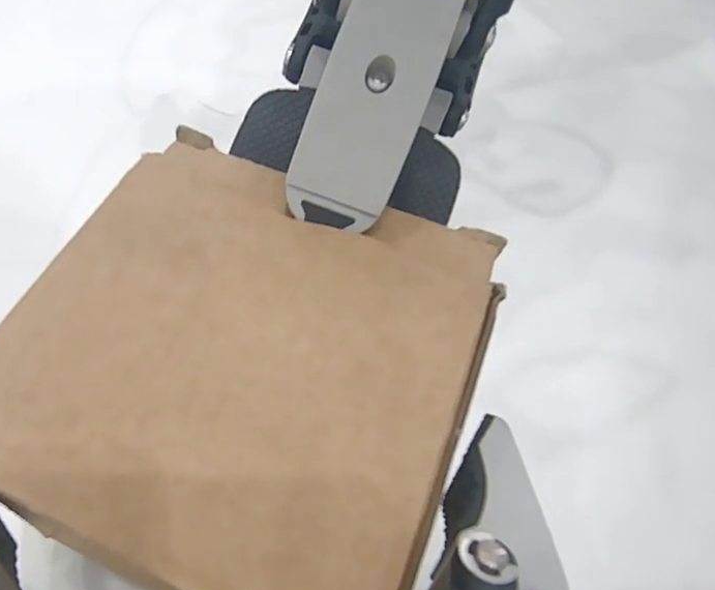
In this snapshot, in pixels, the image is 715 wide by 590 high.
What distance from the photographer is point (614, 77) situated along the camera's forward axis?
340mm

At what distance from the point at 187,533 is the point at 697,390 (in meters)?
0.213

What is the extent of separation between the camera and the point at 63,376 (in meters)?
0.082

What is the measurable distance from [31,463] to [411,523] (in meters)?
0.066

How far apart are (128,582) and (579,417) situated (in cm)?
16.9

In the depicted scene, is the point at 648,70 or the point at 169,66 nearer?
the point at 169,66

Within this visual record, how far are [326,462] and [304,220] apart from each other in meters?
0.057

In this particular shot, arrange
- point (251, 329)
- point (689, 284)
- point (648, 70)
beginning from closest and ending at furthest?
point (251, 329)
point (689, 284)
point (648, 70)

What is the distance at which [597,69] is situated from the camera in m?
0.342

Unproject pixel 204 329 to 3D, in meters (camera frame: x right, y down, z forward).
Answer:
(-0.030, 0.006, 0.096)

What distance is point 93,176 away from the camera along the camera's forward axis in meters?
0.223

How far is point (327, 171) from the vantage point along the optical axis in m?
0.113

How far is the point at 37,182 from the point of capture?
0.214m

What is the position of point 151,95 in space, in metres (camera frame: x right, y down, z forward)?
(-0.106, -0.106, 0.263)

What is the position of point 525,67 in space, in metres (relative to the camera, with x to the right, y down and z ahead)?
(0.090, -0.124, 0.329)

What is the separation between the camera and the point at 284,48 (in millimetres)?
304

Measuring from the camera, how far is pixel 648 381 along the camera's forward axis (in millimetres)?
215

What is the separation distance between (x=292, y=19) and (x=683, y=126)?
0.731 ft

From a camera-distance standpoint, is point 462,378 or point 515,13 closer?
point 462,378

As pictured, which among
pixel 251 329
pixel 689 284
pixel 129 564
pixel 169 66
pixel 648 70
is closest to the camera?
pixel 129 564

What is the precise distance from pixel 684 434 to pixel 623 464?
30 mm

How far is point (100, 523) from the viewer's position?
6.9cm

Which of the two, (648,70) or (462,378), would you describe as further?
(648,70)
